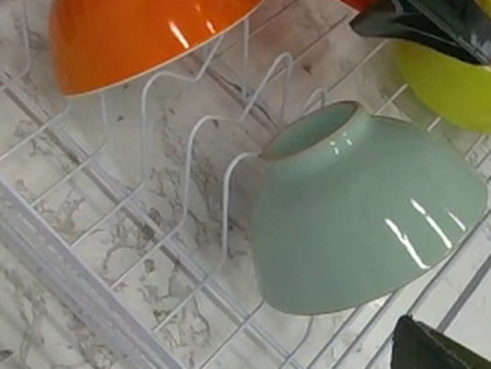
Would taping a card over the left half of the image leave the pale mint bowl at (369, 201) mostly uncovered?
yes

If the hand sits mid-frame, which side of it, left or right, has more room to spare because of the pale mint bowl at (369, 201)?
left

